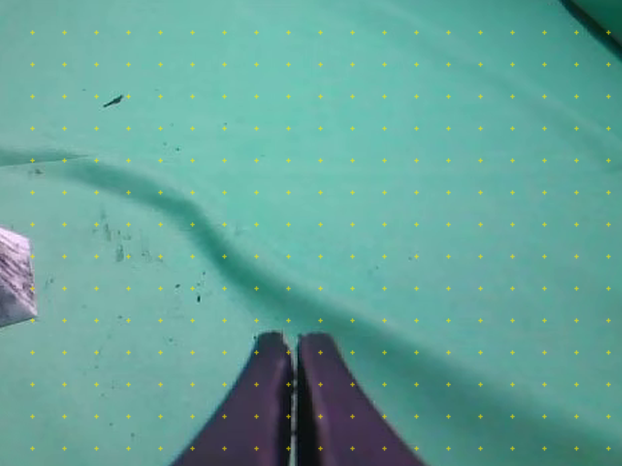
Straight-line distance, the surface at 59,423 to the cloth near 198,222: 5 inches.
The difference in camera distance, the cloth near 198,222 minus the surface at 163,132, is -3 inches.
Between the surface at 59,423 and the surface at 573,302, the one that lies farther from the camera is the surface at 573,302.
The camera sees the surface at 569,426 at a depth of 11 inches.
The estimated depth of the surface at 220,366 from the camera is 12 inches.
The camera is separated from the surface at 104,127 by 18 inches.
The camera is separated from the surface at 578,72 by 19 inches.
